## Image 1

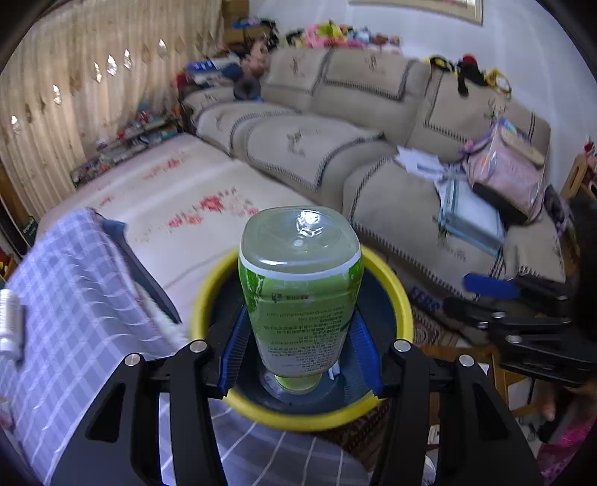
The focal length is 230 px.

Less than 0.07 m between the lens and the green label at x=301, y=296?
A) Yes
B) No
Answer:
B) No
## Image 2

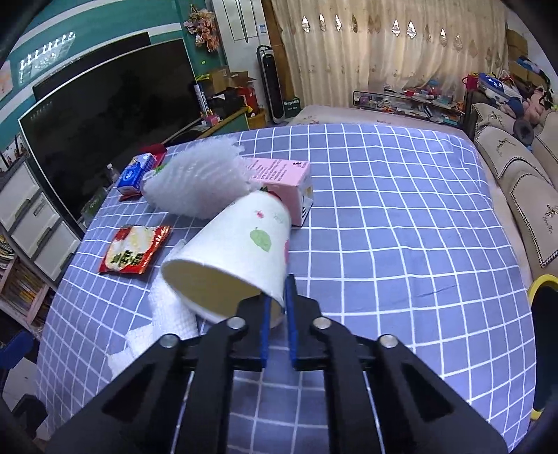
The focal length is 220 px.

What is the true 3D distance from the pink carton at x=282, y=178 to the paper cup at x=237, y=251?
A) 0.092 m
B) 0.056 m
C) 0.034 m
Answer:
A) 0.092 m
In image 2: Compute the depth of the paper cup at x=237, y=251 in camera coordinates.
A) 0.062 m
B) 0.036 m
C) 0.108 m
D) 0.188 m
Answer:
C) 0.108 m
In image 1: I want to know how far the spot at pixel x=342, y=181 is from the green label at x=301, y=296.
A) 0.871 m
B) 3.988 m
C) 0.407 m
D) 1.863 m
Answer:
A) 0.871 m
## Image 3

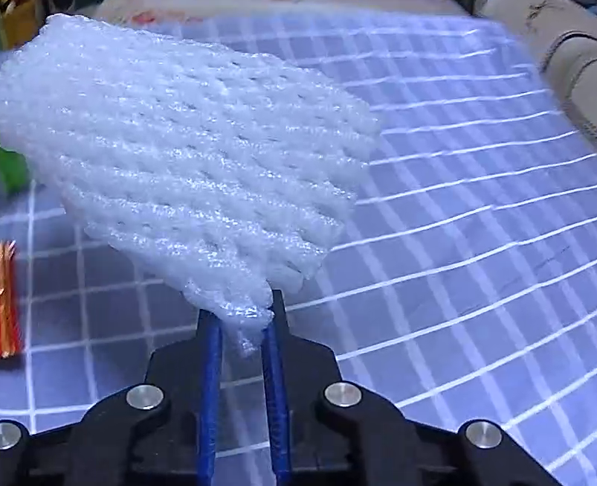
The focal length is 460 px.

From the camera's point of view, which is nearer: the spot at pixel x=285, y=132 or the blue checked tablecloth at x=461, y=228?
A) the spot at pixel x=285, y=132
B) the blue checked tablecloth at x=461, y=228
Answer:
A) the spot at pixel x=285, y=132
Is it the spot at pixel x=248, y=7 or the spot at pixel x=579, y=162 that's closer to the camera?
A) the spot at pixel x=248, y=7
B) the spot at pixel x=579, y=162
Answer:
B) the spot at pixel x=579, y=162
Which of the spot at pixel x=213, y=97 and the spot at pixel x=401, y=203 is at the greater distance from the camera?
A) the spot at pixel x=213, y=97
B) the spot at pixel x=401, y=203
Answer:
B) the spot at pixel x=401, y=203
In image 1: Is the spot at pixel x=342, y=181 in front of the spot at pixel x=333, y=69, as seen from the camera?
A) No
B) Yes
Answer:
B) Yes
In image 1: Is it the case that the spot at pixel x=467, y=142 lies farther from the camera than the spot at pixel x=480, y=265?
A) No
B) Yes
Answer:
B) Yes
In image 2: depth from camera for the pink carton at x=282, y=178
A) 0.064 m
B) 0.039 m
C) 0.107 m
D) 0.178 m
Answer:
D) 0.178 m
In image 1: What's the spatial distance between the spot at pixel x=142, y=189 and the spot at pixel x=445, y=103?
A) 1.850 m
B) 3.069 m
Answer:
A) 1.850 m
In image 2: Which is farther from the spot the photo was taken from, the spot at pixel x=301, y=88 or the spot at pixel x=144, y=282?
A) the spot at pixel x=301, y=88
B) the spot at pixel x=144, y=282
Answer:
A) the spot at pixel x=301, y=88
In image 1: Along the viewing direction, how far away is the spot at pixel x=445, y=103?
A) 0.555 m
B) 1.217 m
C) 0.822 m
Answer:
C) 0.822 m
